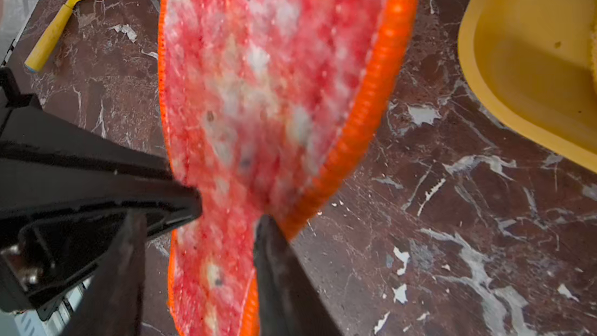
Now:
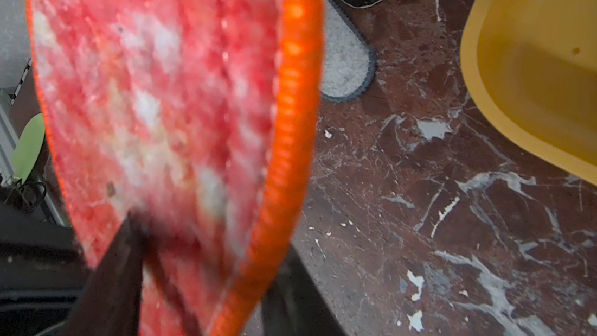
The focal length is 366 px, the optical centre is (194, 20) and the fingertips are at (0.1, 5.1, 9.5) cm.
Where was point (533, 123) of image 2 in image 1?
[520, 107]
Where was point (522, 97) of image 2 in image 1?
[510, 84]
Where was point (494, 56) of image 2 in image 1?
[487, 46]
